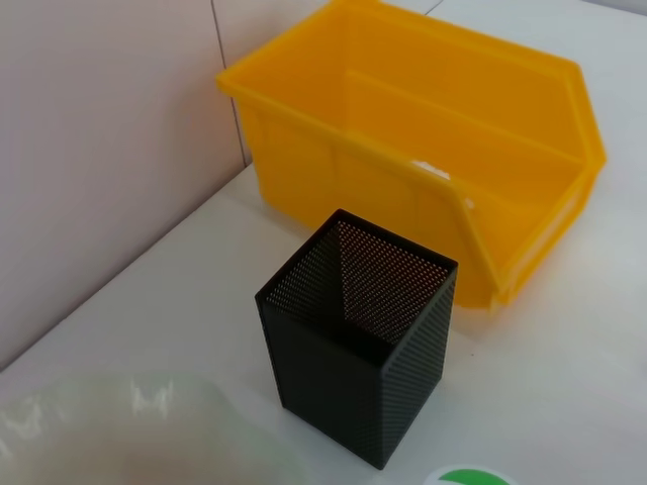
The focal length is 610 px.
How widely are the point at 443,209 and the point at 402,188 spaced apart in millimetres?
27

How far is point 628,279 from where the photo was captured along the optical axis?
41.5 centimetres

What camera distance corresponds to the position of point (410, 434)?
355 millimetres

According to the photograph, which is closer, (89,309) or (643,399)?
(643,399)

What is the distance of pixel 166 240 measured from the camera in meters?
0.47

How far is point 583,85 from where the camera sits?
38.4 cm

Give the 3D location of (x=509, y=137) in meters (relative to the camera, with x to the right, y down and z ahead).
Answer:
(0.135, -0.075, 0.434)

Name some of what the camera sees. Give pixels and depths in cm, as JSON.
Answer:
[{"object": "pen holder", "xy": [359, 327], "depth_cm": 39.5}, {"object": "yellow bin", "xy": [435, 132], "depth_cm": 47.3}]

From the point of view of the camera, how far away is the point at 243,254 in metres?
0.46

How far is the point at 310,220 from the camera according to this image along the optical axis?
1.498 feet

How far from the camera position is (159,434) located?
1.173ft

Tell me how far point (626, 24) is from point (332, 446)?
0.53 metres

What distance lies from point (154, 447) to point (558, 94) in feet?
1.07

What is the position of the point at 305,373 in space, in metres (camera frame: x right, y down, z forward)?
(-0.005, 0.065, 0.313)

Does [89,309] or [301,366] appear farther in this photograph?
[89,309]

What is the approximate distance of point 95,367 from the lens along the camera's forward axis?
402 millimetres

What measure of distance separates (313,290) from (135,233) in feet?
0.59

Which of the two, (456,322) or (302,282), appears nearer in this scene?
(302,282)
